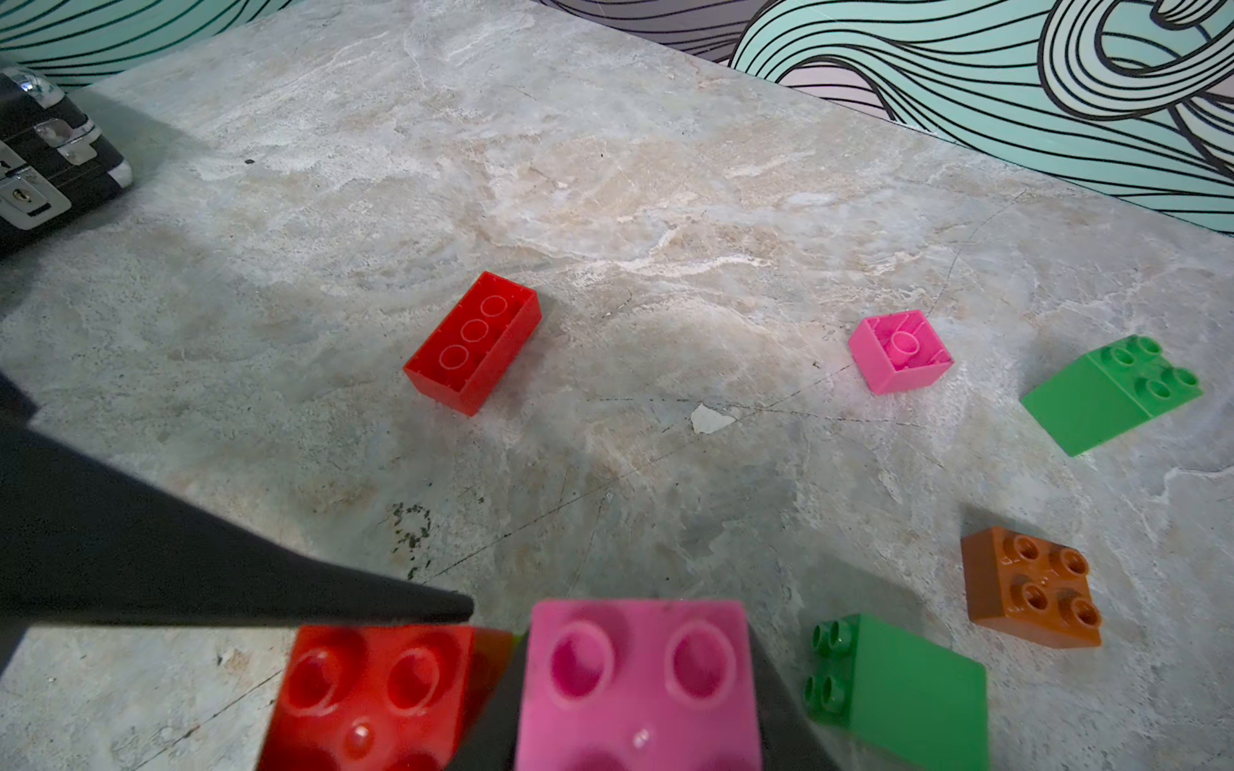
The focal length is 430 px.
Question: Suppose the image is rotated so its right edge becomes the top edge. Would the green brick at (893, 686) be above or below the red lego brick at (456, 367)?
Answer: above

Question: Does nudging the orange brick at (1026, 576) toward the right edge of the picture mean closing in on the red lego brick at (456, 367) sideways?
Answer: no

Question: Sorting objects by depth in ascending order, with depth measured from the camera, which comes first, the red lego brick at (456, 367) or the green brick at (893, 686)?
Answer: the green brick

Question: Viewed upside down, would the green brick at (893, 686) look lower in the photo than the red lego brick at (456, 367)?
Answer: no

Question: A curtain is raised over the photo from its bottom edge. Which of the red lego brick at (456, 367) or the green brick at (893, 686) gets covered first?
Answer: the green brick

